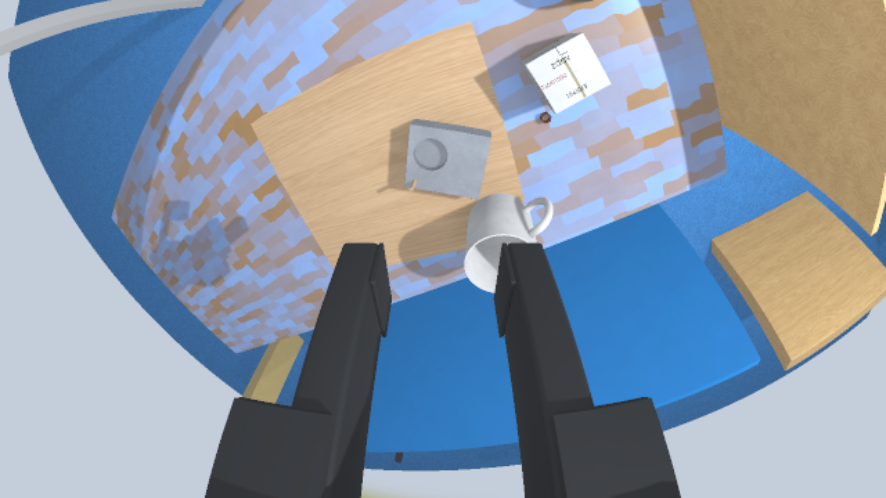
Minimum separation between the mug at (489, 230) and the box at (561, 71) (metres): 0.108
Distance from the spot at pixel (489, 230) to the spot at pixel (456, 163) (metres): 0.092
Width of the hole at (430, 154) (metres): 0.042
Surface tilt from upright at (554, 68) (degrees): 90
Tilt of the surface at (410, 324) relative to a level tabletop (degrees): 90
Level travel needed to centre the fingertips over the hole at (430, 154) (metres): 0.086
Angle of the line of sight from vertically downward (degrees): 37
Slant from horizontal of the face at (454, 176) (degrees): 0
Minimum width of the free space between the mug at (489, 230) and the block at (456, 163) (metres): 0.014
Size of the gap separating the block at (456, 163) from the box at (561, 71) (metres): 0.078
